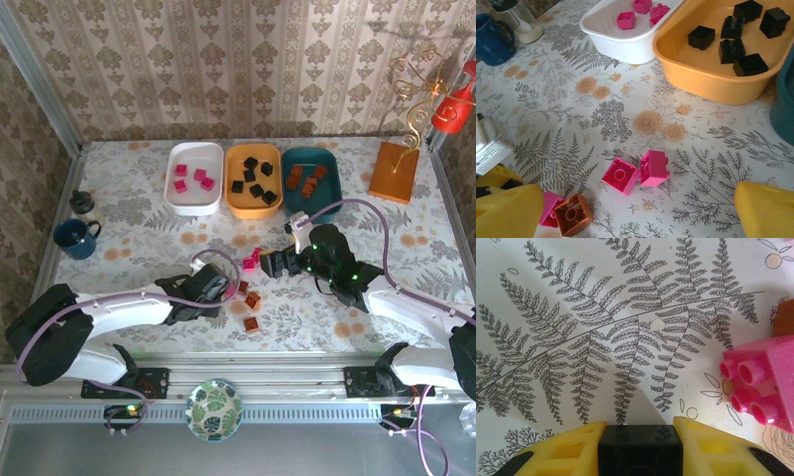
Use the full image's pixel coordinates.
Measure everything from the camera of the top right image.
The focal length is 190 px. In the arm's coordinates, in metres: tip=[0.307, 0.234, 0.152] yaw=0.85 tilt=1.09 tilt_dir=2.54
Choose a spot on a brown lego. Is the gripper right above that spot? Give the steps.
Brown lego: at (573, 214)
Where the gripper would land: (667, 228)
Offset right in the picture ≈ -0.102 m
Offset up in the picture ≈ 0.016 m
Picture right, in the arm's axes = (cos(yaw), sin(yaw)) = (cos(0.85), sin(0.85)) = (0.660, 0.751)
Picture up, in the arm's axes = (-sin(yaw), cos(yaw)) = (-0.751, 0.660)
Move = offset right × picture right + offset up × picture up = -0.102 × (0.660, 0.751) + 0.016 × (-0.751, 0.660) = (-0.079, -0.066) m
New position = tip + move = (0.307, 0.234) + (-0.079, -0.066) = (0.228, 0.168) m
Distance to move = √((-0.079)² + (-0.066)²) = 0.103 m
Lined up (within 0.02 m)? 0.103 ≥ 0.02, so no
